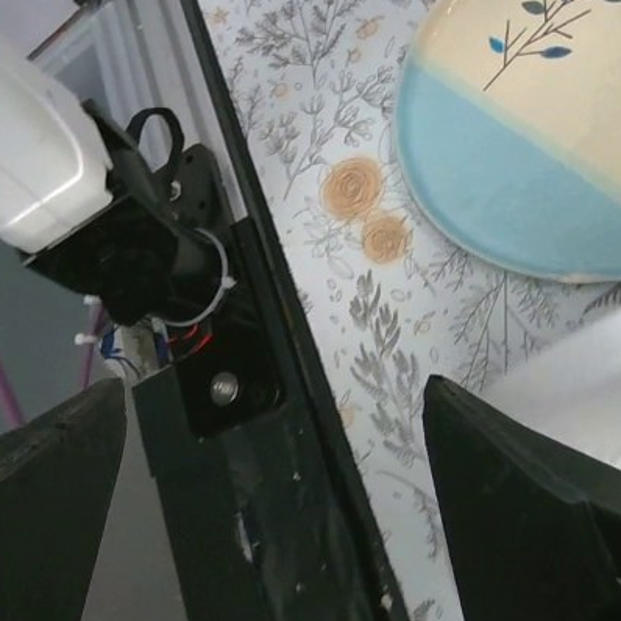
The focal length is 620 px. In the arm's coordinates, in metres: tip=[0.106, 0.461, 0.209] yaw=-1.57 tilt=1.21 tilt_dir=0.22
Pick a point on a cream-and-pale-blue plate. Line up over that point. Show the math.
Cream-and-pale-blue plate: pixel (589, 92)
Spot straight below the gripper: (472, 443)
Gap right in the picture ≈ 0.076 m
Gap up in the picture ≈ 0.171 m
Picture right, in the arm's axes = (cos(yaw), sin(yaw)) = (cos(-1.57), sin(-1.57)) = (0.001, -1.000)
Picture up, in the arm's axes = (-sin(yaw), cos(yaw)) = (1.000, 0.001)
Move = gap right × picture right + gap up × picture up = 0.076 × (0.001, -1.000) + 0.171 × (1.000, 0.001) = (0.171, -0.076) m
Target = tip + move = (0.106, 0.461) + (0.171, -0.076) = (0.277, 0.385) m
Distance to move = √(0.171² + (-0.076)²) = 0.187 m
Lined up before moving (within 0.02 m)? 0.187 ≥ 0.02, so no
